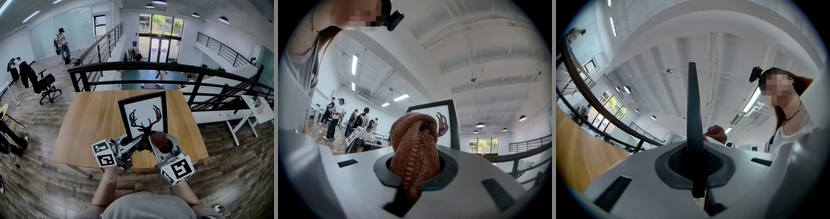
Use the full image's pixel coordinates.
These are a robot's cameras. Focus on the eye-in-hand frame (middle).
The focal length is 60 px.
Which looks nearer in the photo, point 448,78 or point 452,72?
point 452,72

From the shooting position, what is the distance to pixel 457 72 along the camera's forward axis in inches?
88.16

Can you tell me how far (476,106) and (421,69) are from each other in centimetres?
486.8

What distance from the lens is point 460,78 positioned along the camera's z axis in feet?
8.098

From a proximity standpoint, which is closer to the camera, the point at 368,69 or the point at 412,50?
the point at 412,50

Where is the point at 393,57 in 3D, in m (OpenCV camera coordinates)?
(-0.379, -0.892, 0.871)

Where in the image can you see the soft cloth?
(415, 147)

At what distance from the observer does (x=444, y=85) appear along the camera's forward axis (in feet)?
8.551

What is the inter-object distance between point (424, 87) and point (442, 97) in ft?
3.924

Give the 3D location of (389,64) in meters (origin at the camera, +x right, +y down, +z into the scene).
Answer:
(-0.495, -0.852, 1.015)

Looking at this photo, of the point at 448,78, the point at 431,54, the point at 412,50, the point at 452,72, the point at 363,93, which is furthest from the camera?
the point at 363,93

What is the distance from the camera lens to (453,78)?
8.450 ft

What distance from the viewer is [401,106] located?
6375 mm

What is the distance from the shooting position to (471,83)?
2.475 metres

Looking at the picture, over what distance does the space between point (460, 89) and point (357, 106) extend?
8.137 metres

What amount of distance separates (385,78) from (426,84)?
2.929 metres

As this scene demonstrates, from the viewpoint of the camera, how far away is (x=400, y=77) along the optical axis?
3.143 meters

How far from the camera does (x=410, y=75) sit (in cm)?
120.7
